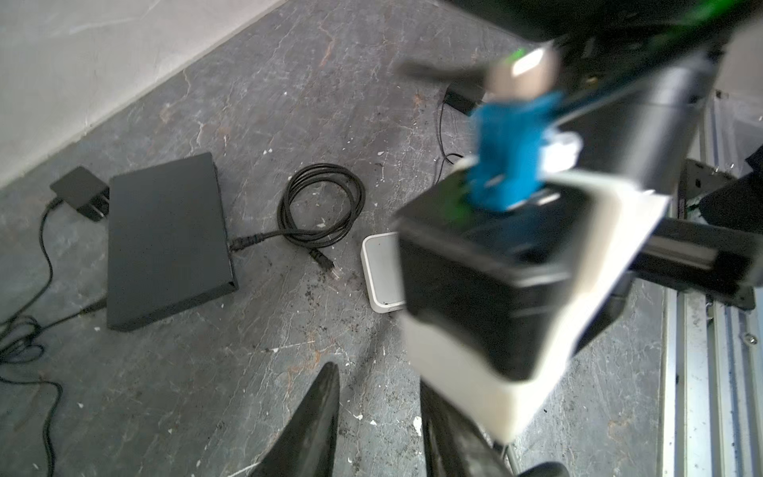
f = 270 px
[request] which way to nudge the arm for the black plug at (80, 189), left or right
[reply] Left
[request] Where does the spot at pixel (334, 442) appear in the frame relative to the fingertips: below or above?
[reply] Below
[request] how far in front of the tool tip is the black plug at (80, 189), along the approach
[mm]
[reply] 209 mm
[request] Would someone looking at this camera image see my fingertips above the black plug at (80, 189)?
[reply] No
